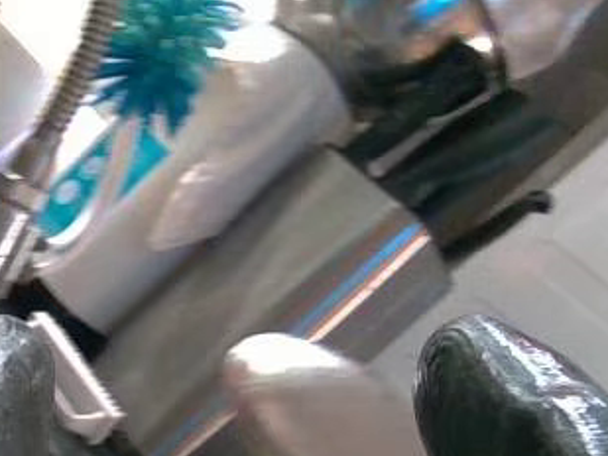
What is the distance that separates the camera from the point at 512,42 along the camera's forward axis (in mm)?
520

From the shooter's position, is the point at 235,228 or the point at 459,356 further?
the point at 235,228

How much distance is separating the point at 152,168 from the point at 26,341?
16.54 inches

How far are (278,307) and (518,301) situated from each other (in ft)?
1.119

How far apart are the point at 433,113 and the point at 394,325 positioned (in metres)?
0.139

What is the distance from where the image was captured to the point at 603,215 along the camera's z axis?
0.756m

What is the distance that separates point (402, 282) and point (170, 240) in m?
0.148

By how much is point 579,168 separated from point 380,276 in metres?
0.368

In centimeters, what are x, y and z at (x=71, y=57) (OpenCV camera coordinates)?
(-9.9, -7.2, 33.0)

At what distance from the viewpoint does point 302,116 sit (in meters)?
0.507

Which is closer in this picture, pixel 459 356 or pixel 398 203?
pixel 459 356

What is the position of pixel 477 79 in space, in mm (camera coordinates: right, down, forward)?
(103, -90, 515)

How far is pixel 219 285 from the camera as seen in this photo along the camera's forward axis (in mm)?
486

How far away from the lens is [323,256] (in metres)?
0.480

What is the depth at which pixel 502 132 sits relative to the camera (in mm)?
500

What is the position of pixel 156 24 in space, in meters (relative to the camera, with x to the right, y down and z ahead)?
(-0.068, -0.092, 0.359)

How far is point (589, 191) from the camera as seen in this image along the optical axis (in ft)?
2.527

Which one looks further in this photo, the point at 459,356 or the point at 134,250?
the point at 134,250

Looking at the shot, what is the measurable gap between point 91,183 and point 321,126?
154mm

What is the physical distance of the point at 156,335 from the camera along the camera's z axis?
0.481m

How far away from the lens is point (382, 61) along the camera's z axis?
0.527m
